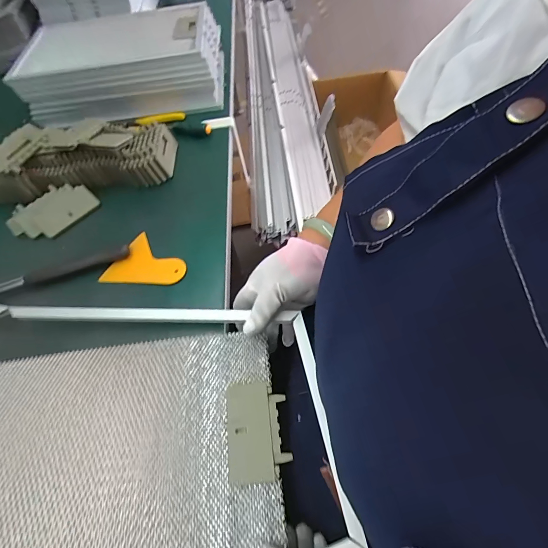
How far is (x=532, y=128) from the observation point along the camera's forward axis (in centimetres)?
14.6

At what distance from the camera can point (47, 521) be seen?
0.272m

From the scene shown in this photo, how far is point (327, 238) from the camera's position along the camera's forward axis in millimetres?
342

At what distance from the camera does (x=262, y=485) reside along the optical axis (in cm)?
27.9

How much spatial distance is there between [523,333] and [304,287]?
0.207m

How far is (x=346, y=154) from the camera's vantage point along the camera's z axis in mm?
1039

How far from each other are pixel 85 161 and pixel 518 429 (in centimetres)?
56.0

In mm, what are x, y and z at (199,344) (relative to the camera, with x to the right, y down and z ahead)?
(-82, 78, 351)

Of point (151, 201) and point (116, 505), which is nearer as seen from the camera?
point (116, 505)

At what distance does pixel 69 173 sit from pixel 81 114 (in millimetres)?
173

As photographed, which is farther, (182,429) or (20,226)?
(20,226)

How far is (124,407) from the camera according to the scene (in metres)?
0.319

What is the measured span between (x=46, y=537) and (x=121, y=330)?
0.635 feet

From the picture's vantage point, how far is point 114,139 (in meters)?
0.480

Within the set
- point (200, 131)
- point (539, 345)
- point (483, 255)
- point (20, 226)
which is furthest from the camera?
point (200, 131)

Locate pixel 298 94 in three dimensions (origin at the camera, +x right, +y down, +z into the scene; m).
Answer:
(0.066, -0.485, 0.867)

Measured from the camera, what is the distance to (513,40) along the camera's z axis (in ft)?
0.524

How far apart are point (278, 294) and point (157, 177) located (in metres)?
0.298

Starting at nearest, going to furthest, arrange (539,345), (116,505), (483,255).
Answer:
(539,345) < (483,255) < (116,505)

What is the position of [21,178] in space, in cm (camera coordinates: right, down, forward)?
(-36.6, -13.8, 46.4)

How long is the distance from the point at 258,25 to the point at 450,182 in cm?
122.3

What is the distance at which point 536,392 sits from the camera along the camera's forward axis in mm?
130

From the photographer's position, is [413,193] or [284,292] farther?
[284,292]
